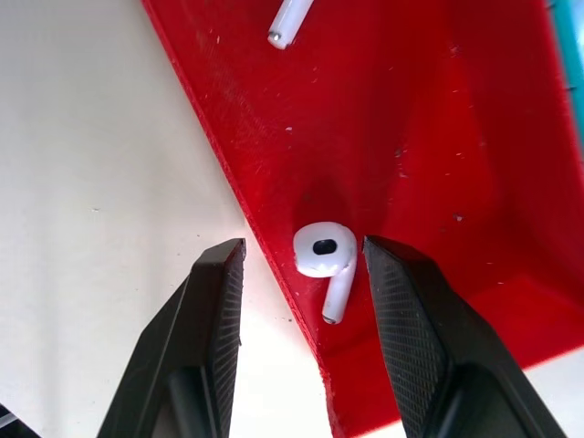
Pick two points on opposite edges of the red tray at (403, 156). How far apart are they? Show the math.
Actual size ≈ 8.7 cm
Opposite edges: (247, 220), (566, 90)
Apparent size = √((566 − 247)² + (220 − 90)²) = 344 px
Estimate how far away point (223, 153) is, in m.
0.108
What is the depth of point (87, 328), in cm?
12.7
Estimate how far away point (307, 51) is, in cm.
10.1
